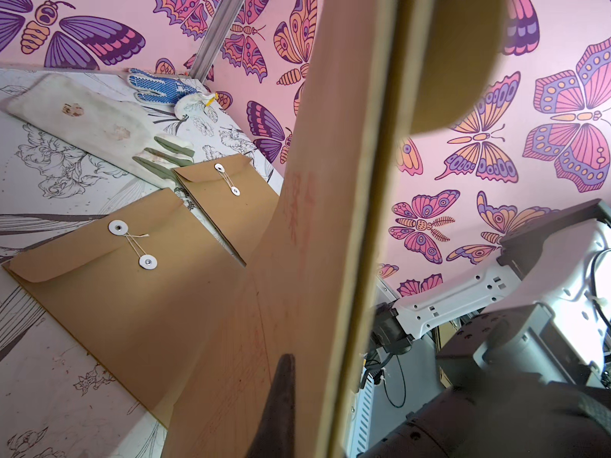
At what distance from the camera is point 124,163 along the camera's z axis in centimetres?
43.2

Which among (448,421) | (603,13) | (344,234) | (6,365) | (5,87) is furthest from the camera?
(603,13)

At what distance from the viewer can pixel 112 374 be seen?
0.287 metres

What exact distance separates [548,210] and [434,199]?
250 mm

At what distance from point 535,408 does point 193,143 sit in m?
0.655

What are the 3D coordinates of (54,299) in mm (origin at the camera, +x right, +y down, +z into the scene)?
(-288, 75, 286)

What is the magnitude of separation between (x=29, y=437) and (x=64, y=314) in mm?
106

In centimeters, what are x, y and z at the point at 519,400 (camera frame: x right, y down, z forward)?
(11.5, 8.7, 14.4)

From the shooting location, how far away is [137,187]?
43.4cm

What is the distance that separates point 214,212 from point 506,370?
478mm

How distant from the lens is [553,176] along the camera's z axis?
2.024 feet

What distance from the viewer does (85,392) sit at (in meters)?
0.268

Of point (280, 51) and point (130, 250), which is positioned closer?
point (130, 250)

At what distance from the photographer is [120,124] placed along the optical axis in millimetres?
468

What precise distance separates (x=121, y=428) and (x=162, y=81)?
636 millimetres

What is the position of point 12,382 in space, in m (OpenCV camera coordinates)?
(-0.279, 0.137, 0.237)

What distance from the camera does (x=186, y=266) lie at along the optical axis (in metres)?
0.419

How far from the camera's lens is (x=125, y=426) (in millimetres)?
276

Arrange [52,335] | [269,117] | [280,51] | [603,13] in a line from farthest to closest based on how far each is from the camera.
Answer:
[269,117], [280,51], [603,13], [52,335]

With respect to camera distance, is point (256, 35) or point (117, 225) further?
point (256, 35)

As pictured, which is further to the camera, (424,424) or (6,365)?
(6,365)

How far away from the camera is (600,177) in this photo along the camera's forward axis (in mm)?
588

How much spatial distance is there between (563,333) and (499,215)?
572 mm
